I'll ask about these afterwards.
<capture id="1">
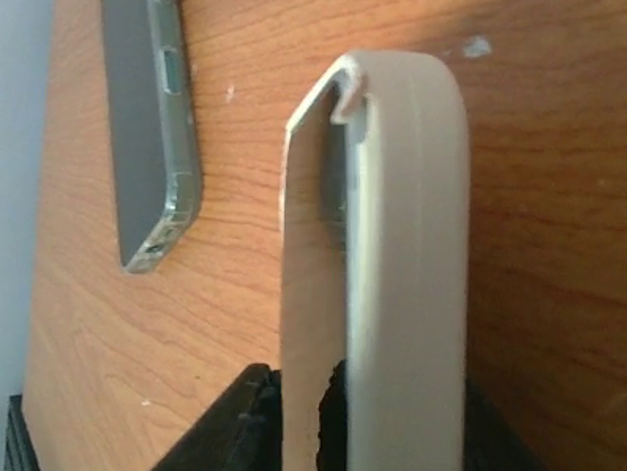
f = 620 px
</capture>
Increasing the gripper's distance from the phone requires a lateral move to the right.
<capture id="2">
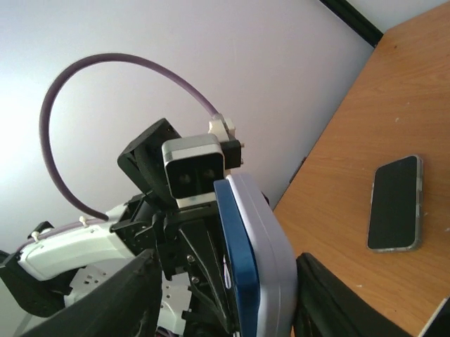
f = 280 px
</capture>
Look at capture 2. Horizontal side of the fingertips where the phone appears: right
